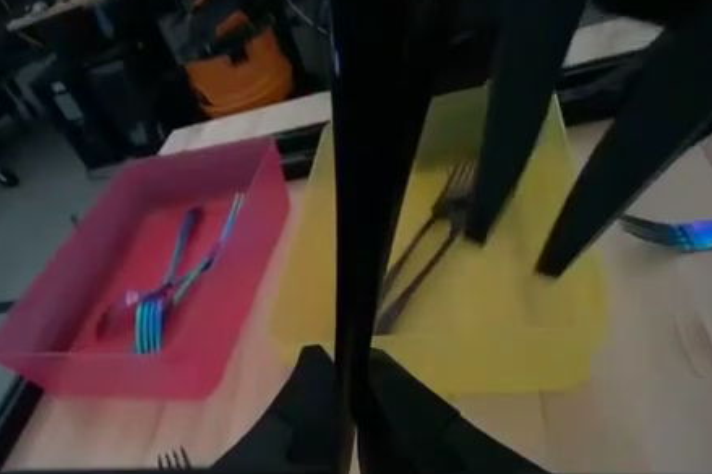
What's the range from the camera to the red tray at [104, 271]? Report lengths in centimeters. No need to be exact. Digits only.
51

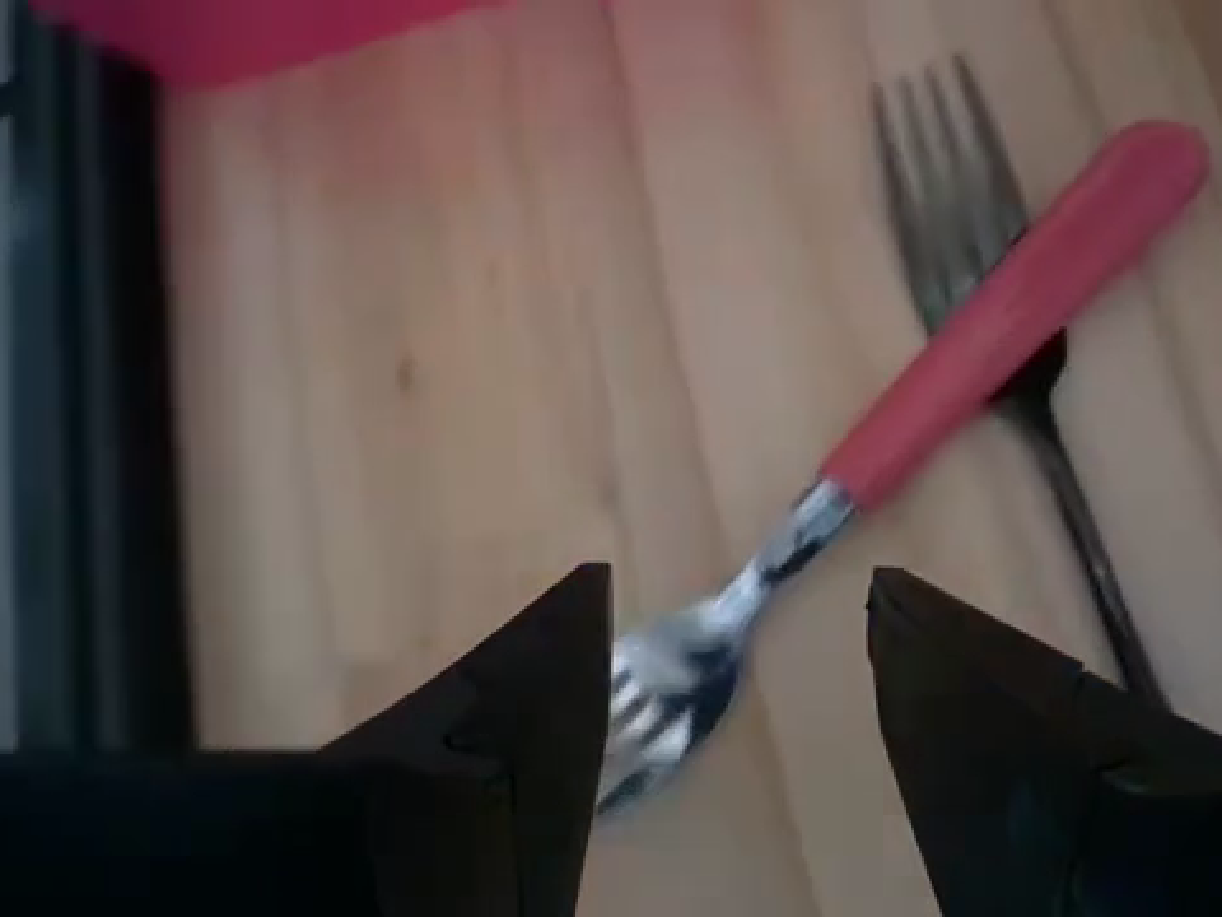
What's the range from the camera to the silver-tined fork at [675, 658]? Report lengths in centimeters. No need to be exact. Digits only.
17

